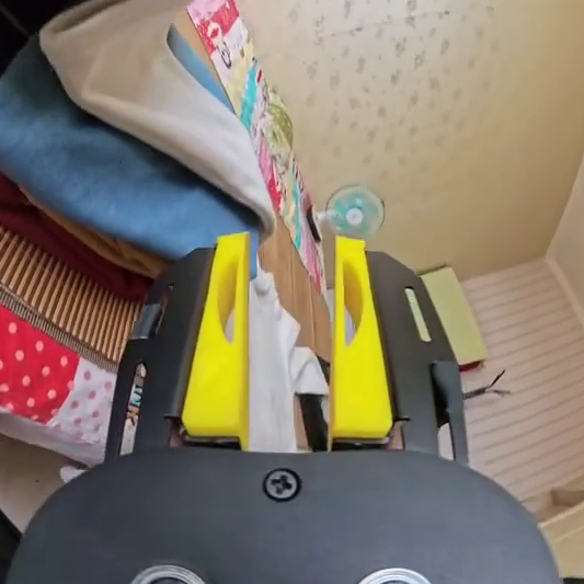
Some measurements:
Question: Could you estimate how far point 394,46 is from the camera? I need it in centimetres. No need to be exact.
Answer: 178 cm.

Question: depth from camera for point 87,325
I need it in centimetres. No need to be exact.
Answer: 41 cm.

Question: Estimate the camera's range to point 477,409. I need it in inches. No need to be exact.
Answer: 128 in.

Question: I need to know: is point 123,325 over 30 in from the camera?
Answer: No.

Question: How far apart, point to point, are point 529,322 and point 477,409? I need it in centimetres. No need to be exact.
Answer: 138 cm.

